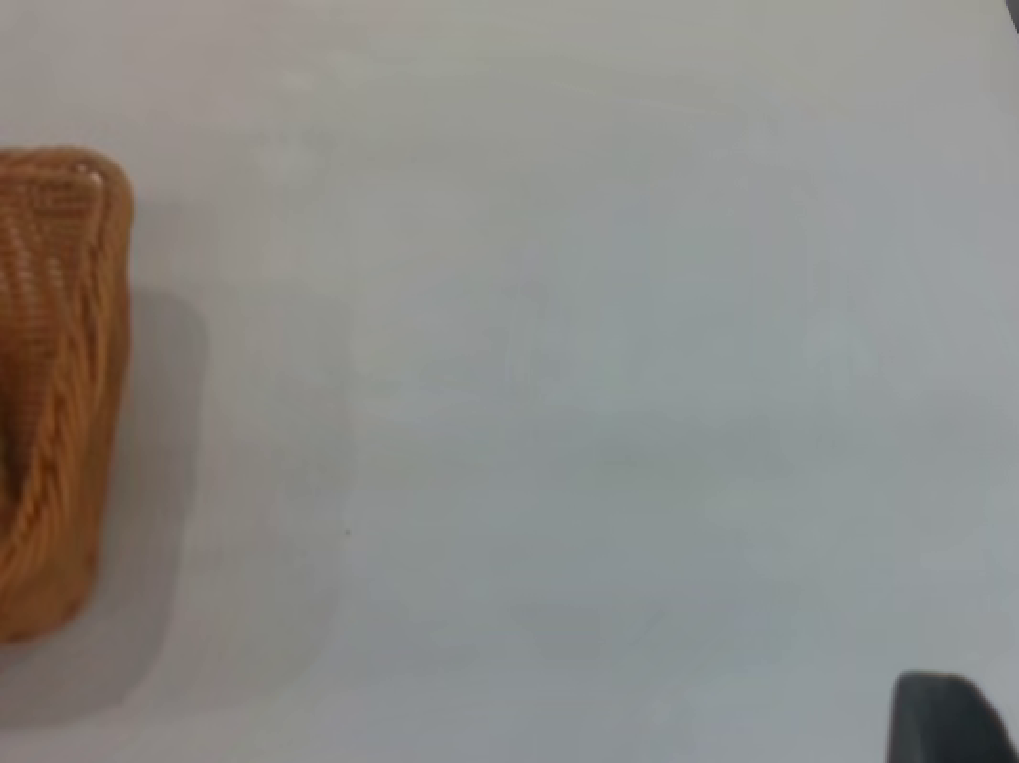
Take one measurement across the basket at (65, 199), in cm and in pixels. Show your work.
True span ≈ 18.1 cm
Edges: (66, 150), (66, 620)
Apparent span = 620 - 150 = 470 px
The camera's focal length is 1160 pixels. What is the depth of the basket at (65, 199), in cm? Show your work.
Depth = focal length × true span / apparent span = 1160 × 18.1 / 470 = 44.7 cm
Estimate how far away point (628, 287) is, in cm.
54.0
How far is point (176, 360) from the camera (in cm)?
51.2
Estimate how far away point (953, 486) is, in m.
0.49
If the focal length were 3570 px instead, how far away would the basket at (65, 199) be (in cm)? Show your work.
Depth = focal length × true span / apparent span = 3570 × 18.1 / 470 = 137.5 cm
